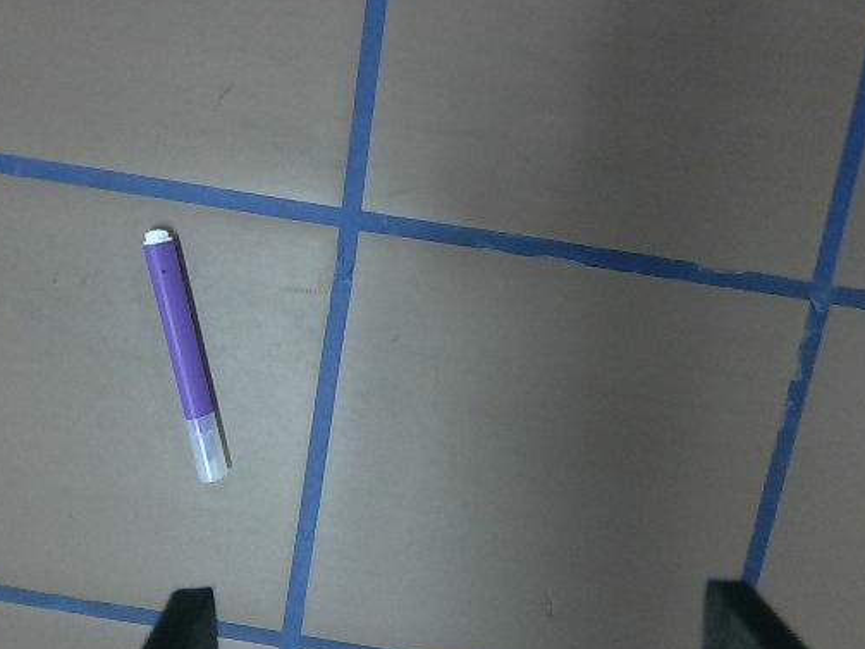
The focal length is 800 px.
Input: What forward distance along the gripper's axis separates the fingertips from the pen at (160, 250)?
Output: 9.7 inches
Input: Which way is the pen at (160, 250) from the fingertips, left or right, and how far?
Output: left 5.1 inches
